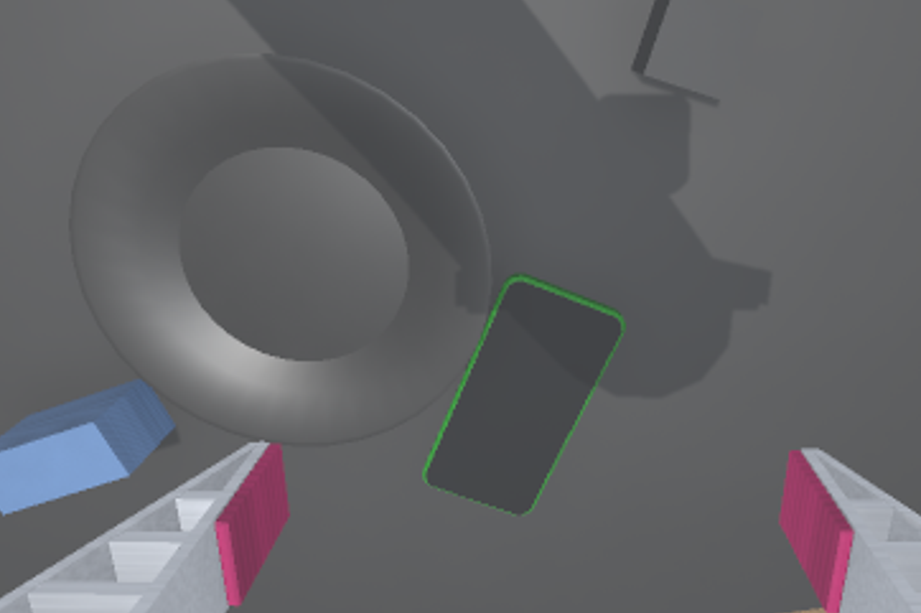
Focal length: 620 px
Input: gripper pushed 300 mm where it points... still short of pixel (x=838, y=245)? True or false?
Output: False.
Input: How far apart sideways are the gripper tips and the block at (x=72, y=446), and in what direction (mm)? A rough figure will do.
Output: 242 mm left.
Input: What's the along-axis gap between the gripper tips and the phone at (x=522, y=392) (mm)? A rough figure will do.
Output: 224 mm.
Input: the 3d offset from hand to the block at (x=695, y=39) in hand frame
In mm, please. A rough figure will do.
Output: 66 mm right, then 76 mm up, then 186 mm forward.
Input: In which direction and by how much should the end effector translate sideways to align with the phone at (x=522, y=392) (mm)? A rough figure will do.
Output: 9 mm left.
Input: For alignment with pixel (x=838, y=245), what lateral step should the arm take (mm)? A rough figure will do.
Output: 161 mm right.
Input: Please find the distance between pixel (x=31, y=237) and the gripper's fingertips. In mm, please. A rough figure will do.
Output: 356 mm.
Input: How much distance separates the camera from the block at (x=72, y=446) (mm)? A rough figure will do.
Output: 321 mm.
